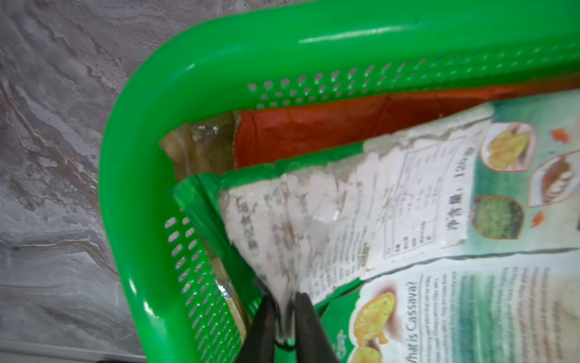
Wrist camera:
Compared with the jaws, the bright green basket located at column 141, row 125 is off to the left.
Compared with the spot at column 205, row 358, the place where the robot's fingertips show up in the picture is higher.
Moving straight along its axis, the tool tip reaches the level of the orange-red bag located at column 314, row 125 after 52 millimeters.
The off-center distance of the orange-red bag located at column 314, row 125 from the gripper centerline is 16 millimeters right.
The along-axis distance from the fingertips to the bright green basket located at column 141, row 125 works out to 17 millimeters.
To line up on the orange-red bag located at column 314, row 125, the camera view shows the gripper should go up.
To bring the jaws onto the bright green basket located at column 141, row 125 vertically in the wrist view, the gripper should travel 72 millimeters up.
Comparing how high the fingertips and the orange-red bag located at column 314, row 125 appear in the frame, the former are lower.
